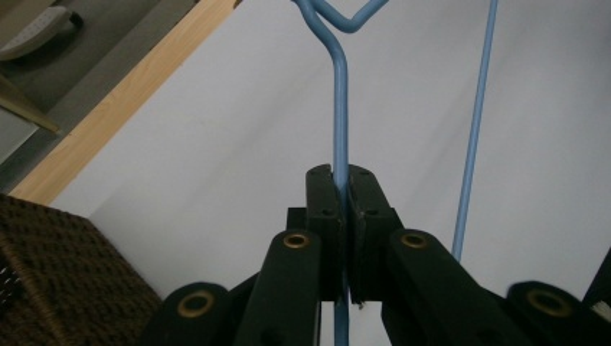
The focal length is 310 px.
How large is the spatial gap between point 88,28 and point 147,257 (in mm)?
1596

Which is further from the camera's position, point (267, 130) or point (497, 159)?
point (267, 130)

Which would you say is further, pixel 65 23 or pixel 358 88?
pixel 65 23

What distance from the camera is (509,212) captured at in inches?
10.82

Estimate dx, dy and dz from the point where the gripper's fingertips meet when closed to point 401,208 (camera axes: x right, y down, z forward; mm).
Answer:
(81, 26, 182)

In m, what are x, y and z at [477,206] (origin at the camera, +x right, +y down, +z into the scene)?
(0.156, 0.030, 0.282)

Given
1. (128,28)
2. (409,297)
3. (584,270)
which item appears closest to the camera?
(409,297)

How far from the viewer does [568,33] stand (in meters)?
0.325

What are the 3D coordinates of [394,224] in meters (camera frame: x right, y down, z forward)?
(0.022, 0.013, 0.078)

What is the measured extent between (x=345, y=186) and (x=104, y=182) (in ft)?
1.254

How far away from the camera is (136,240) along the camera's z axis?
341mm

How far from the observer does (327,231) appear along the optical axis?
0.078 meters

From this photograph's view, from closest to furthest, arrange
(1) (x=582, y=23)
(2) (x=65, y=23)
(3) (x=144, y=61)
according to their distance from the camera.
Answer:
(1) (x=582, y=23) < (3) (x=144, y=61) < (2) (x=65, y=23)

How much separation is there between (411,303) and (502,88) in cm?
33.5

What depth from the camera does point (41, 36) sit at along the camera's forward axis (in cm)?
136.0

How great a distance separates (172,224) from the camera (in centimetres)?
33.9

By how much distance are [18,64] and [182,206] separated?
173.3 cm

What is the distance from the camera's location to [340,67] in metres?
0.099

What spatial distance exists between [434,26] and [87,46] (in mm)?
1590

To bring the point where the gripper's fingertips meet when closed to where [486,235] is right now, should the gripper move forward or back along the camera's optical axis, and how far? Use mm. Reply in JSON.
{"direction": "forward", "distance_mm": 158}

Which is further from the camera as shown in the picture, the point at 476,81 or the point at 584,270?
the point at 476,81

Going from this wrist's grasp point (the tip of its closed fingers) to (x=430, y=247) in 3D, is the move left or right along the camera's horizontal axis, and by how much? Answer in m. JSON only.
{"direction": "right", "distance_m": 0.018}

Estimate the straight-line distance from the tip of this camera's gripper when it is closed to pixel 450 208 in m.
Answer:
0.214

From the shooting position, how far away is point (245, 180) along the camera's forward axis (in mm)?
341

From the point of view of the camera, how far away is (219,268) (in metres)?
0.310

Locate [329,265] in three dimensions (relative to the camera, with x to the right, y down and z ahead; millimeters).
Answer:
(6, 24, 80)

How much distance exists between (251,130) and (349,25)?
25.6 centimetres
